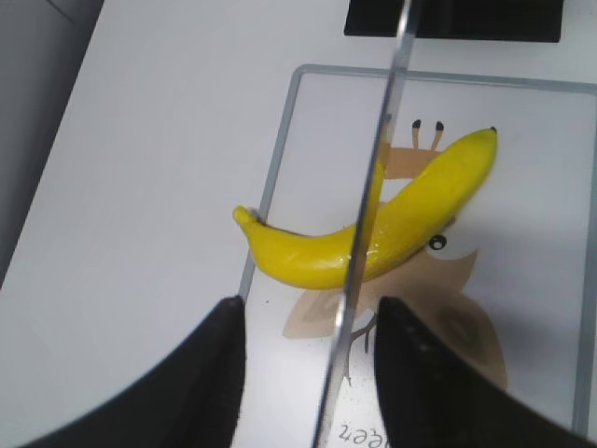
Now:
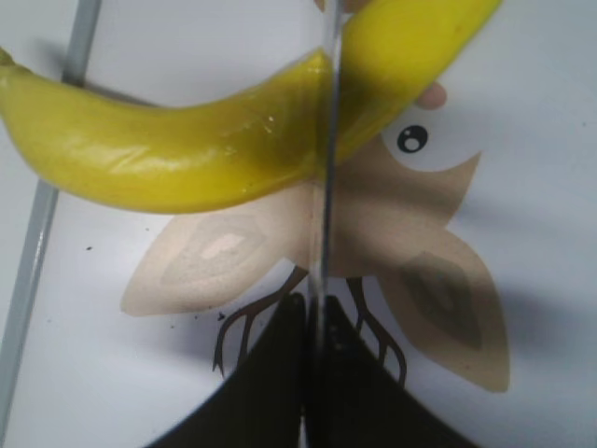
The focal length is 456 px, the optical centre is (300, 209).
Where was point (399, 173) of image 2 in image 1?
[431, 261]
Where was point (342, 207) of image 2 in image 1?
[400, 280]
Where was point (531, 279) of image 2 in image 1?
[516, 323]
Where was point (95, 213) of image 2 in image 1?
[271, 284]
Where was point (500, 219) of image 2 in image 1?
[493, 287]
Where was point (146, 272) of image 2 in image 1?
[296, 315]
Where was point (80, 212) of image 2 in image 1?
[264, 283]
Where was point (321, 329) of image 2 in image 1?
on the gripper
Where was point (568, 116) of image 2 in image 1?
[530, 227]
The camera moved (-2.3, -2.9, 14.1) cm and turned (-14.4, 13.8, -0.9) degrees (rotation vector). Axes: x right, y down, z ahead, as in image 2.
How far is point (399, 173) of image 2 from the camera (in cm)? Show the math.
Same point in image 1: (431, 261)
Lens distortion: small
Corrected for the turn = (431, 261) rotated by (14.4, -13.8, 0.9) degrees = (317, 147)
Parallax in x = 317 - 399 = -82 px
Pixels from centre = 317 - 300 = 17 px
Depth = (focal length * move right - pixels from centre * move ahead) / parallax = (456 * (-2.3) - 17 * 14.1) / (-82) = (-1048.8 - 239.7) / (-82) = -1288.5 / (-82) = 15.7 cm
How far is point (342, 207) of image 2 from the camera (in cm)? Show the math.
Same point in image 1: (400, 280)
Lens distortion: small
Corrected for the turn = (400, 280) rotated by (14.4, -13.8, 0.9) degrees = (288, 165)
Parallax in x = 288 - 342 = -54 px
Pixels from centre = 288 - 300 = -12 px
Depth = (focal length * move right - pixels from centre * move ahead) / parallax = (456 * (-2.3) - (-12) * 14.1) / (-54) = (-1048.8 - (-169.2)) / (-54) = -879.6 / (-54) = 16.3 cm
